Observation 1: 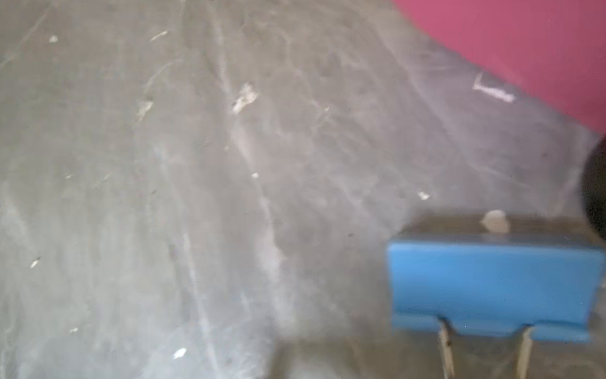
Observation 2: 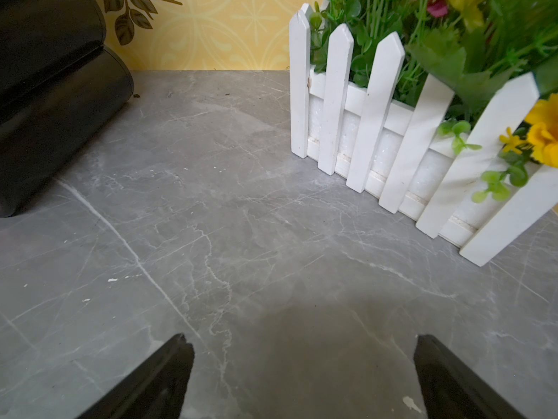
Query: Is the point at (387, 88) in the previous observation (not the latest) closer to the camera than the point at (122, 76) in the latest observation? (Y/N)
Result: Y
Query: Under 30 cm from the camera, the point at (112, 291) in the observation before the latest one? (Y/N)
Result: Y
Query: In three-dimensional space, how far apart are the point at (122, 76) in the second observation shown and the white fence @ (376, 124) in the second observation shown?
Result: 31.1 cm
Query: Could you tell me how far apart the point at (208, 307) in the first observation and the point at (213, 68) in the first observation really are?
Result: 8.2 cm
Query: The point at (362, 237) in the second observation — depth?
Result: 19.8 cm
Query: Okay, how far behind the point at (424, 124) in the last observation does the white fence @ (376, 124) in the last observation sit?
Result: 2.6 cm
